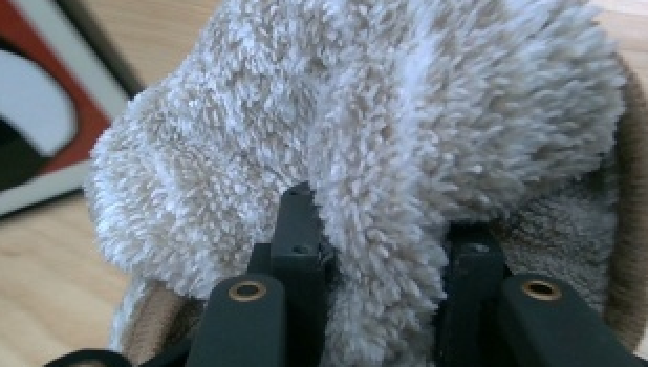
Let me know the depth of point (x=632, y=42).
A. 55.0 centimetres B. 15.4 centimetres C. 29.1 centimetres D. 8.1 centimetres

B

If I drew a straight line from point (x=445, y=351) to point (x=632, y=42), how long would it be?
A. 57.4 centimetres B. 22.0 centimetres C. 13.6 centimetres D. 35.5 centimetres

C

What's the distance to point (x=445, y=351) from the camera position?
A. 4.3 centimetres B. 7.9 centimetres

B

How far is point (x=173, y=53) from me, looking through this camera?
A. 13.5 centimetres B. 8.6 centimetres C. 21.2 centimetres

C

